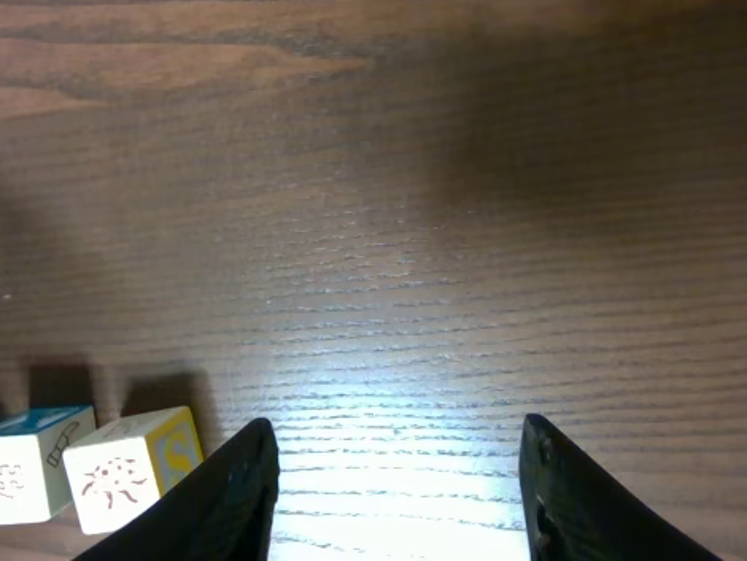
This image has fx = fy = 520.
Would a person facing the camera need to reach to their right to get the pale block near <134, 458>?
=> yes
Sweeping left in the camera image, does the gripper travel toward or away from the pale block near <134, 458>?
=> toward
